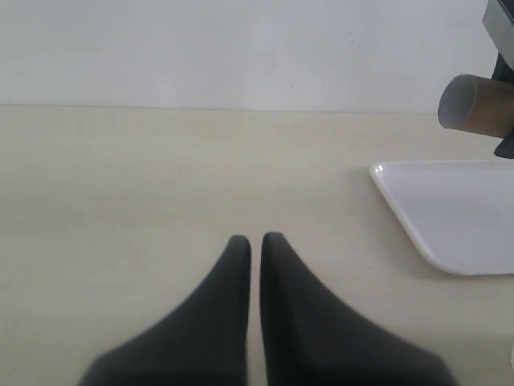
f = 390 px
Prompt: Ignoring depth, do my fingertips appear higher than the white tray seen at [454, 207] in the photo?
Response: no

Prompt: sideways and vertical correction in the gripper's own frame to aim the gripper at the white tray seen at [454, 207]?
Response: 22.3 cm to the right / 12.0 cm down

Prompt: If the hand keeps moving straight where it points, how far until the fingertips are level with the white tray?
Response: 30.9 cm

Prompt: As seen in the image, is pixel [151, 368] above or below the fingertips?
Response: below

